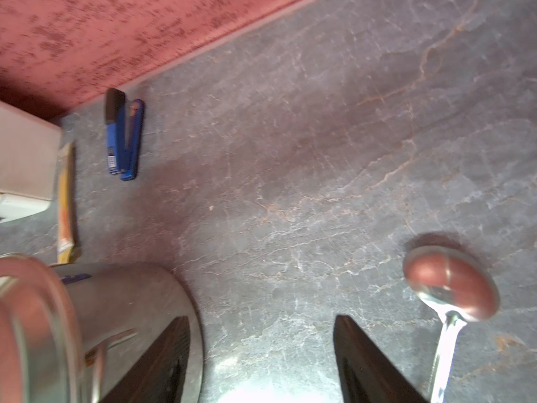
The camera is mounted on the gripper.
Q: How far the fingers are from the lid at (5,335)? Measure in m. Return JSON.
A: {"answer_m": 0.208}
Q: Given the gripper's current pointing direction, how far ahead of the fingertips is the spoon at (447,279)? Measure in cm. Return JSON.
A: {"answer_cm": 9.5}
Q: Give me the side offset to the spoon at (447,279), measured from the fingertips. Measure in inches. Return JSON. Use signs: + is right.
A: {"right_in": 6.6}
